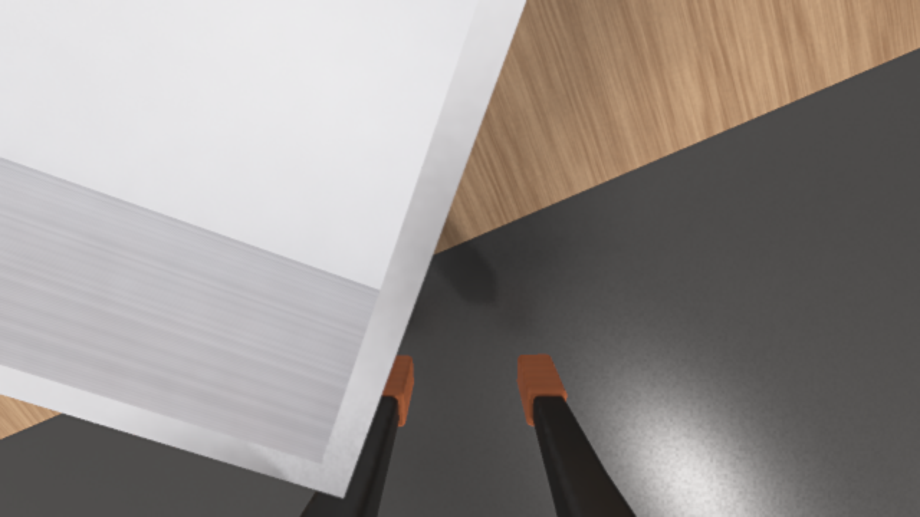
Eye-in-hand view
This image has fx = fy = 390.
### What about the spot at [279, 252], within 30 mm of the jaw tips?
no

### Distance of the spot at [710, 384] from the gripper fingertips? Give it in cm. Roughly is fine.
7

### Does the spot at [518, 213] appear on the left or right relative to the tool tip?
right

